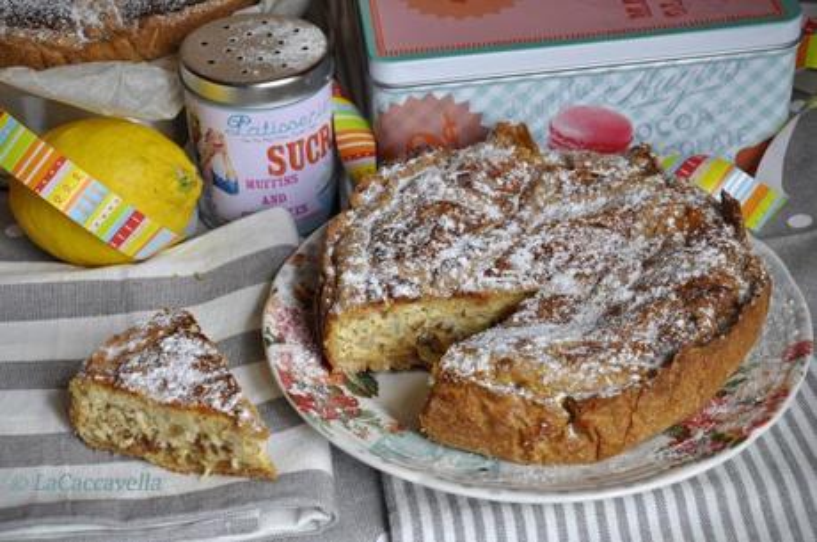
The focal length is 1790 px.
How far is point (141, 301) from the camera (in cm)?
88.2
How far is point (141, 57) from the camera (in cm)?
95.7
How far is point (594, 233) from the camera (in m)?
0.83
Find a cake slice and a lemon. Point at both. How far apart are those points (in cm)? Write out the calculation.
Cake slice: pixel (169, 402), depth ≈ 78.2 cm
Lemon: pixel (123, 175), depth ≈ 89.2 cm
Gap in the image plane ≈ 11.2 cm
Depth gap = 89.2 - 78.2 = 11.0 cm
Total distance = √(gap in the image plane² + depth gap²) = √(11.2² + 11.0²) = 15.7 cm
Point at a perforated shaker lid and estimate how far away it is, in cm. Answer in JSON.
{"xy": [256, 61], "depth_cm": 89.5}
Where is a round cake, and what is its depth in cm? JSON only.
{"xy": [544, 295], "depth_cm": 80.9}
